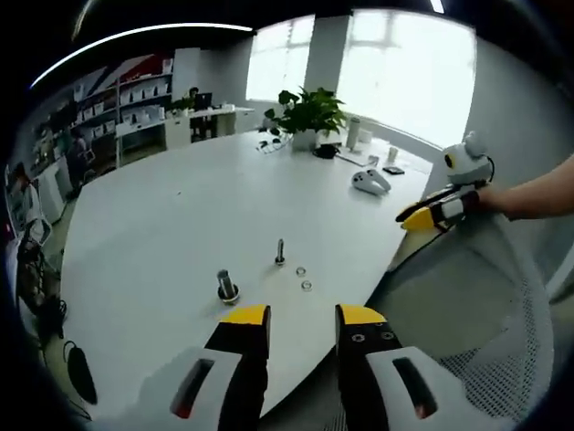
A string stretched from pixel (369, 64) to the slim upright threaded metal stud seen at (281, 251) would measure 278 cm.
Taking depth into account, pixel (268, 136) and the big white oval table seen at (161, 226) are 102 cm apart.
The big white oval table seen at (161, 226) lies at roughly 43 cm from the camera.
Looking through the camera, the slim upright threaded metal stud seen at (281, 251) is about 35 cm away.
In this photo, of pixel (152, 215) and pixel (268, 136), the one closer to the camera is pixel (152, 215).
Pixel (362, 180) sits 66 cm from the camera.
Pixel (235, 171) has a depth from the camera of 72 cm.
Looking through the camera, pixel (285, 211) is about 53 cm away.
